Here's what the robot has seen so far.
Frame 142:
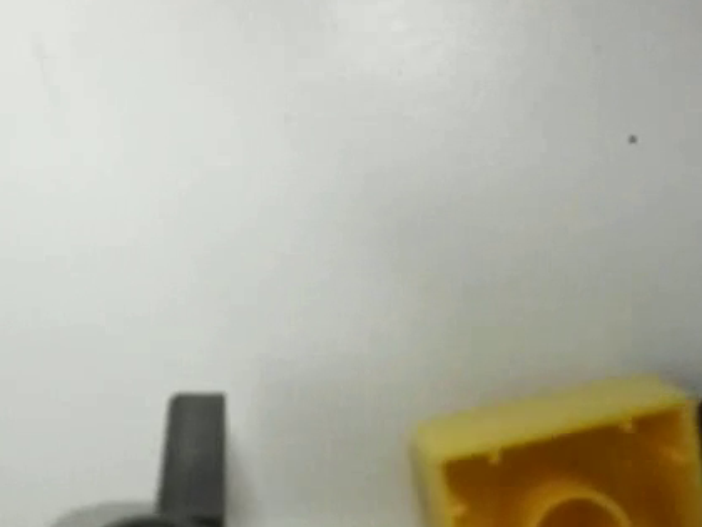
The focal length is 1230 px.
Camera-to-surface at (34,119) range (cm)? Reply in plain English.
The depth is 16.4 centimetres.
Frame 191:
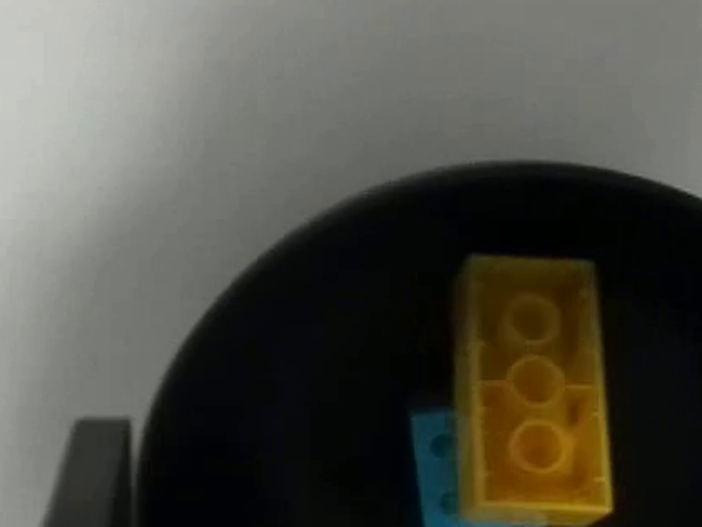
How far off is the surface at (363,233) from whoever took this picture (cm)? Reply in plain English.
The surface at (363,233) sits about 27.5 centimetres away.
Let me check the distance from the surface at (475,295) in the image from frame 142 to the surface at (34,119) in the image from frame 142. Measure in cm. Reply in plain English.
Approximately 6.4 centimetres.
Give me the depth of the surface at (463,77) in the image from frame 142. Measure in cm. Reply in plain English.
Close to 16.8 centimetres.
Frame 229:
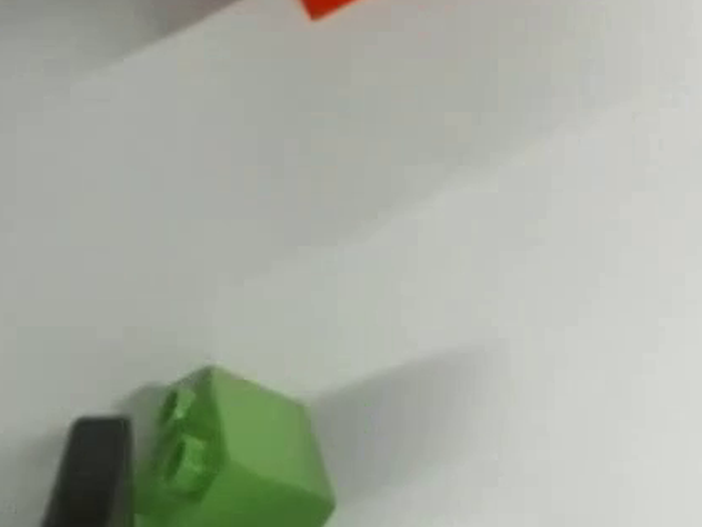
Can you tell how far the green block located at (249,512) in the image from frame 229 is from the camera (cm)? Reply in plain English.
It's roughly 17.8 centimetres from the lens.
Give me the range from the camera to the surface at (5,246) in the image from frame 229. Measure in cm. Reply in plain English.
Close to 18.8 centimetres.
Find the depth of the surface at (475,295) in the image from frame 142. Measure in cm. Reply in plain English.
I'd say 17.0 centimetres.
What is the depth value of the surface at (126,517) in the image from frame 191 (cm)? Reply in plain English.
13.6 centimetres.
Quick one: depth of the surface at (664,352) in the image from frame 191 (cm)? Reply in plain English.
About 32.4 centimetres from the camera.
